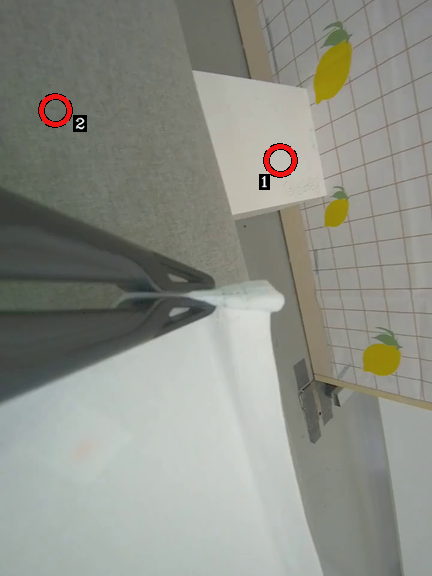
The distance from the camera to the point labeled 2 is 5.3 in.
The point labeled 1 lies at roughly 21.4 in from the camera.
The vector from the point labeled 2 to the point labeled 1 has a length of 18.9 in.
